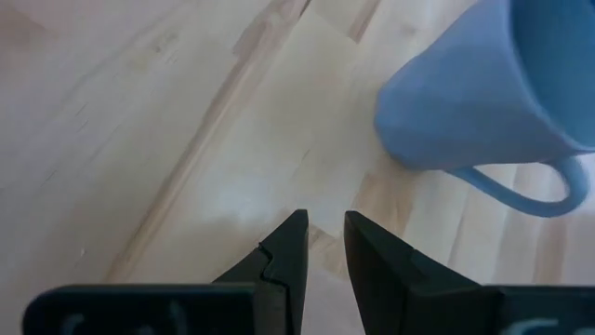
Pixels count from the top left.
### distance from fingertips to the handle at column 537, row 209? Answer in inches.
5.1 in

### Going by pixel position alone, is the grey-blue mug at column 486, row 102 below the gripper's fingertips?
no

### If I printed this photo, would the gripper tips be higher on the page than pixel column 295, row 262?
yes

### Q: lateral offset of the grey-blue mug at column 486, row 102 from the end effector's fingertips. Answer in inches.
right 2.7 in

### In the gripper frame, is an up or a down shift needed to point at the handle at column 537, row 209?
down

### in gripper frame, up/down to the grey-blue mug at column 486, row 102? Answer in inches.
up 1.5 in

